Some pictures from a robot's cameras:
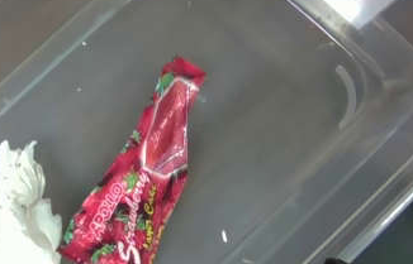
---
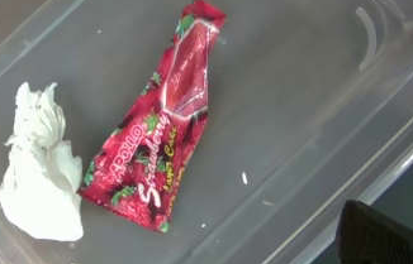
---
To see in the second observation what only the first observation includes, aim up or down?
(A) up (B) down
A
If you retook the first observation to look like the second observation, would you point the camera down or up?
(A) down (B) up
A
